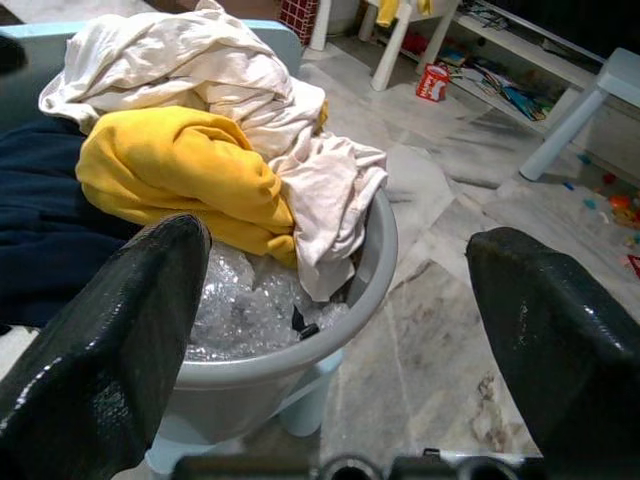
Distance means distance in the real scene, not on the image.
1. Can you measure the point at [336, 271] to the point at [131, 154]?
Somewhere around 7.9in.
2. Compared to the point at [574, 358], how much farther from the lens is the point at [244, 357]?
by 8.4in
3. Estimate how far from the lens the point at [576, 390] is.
Roughly 2.5in.
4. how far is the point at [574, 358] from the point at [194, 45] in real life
Looks like 15.7in.
